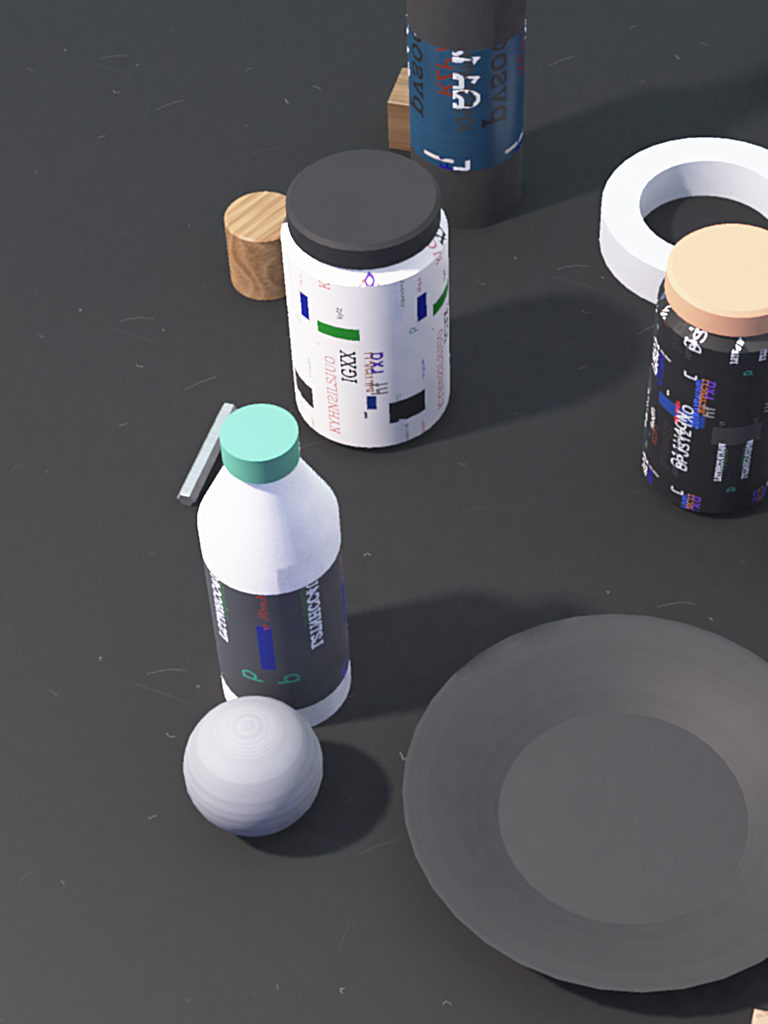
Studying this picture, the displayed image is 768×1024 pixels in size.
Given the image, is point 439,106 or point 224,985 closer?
point 224,985

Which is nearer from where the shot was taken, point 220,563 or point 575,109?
point 220,563

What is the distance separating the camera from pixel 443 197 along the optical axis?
1.060m

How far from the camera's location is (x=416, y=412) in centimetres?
95.2

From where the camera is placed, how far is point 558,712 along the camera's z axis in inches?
33.63

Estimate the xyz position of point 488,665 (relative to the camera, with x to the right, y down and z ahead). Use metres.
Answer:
(0.045, 0.066, 0.854)

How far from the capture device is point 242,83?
116.4 centimetres

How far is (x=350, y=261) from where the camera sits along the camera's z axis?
0.876 metres

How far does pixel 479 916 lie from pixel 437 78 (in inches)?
17.29

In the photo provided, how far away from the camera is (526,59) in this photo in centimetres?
117.1

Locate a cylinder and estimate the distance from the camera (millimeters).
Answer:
(257, 245), 1011 millimeters

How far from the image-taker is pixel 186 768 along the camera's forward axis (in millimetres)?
804

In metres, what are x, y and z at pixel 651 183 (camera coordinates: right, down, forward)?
(0.142, -0.175, 1.061)

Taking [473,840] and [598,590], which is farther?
[598,590]

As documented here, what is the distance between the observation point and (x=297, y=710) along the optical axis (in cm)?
84.9

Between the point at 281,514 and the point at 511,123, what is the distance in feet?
1.140

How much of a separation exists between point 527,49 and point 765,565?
0.408 metres

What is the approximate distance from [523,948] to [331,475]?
0.278m
